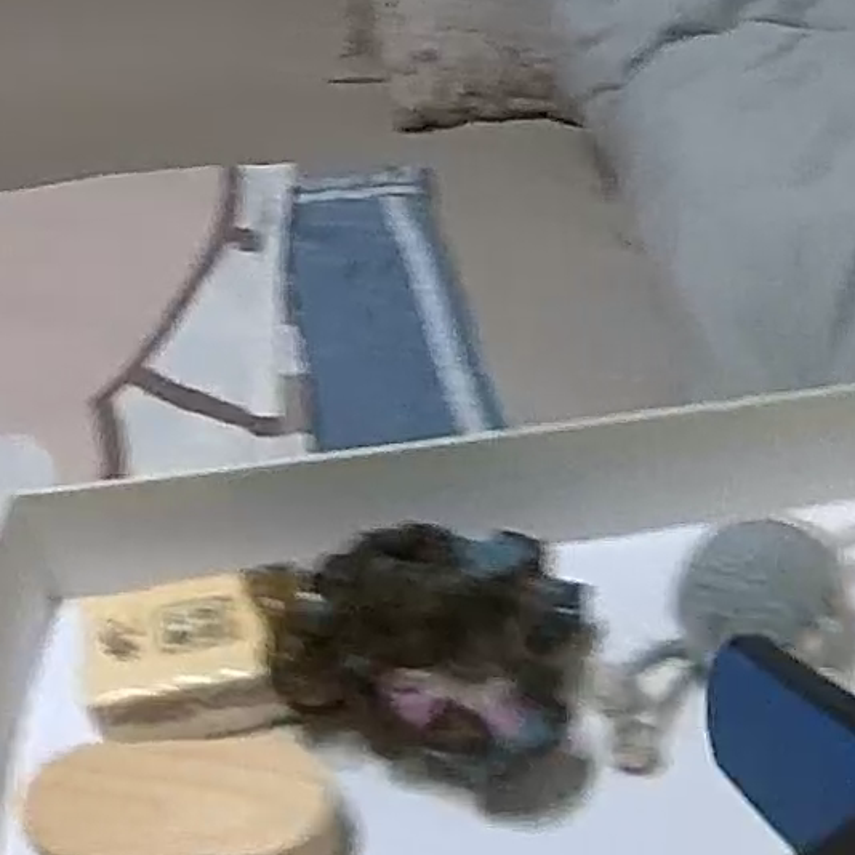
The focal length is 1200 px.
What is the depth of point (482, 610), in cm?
33.2
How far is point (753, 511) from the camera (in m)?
0.41
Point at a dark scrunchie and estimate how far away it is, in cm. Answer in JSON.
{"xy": [436, 660], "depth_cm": 33.4}
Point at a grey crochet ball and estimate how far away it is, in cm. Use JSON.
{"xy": [764, 588], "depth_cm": 32.7}
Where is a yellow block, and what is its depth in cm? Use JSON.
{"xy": [175, 654], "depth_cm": 36.2}
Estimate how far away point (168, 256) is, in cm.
61.4
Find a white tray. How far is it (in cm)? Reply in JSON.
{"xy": [468, 484], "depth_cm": 40.8}
